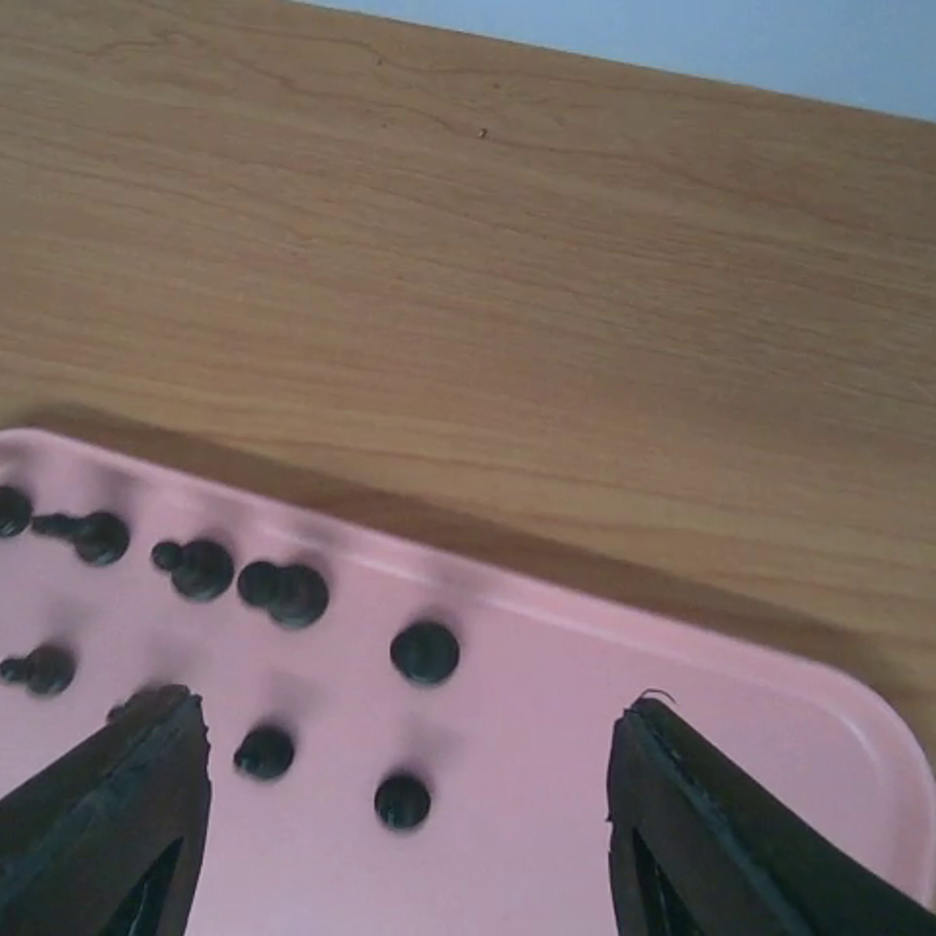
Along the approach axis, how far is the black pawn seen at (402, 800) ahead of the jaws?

Close to 77 mm.

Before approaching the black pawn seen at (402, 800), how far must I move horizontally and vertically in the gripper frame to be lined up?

Move the gripper 4 mm to the left and 101 mm down.

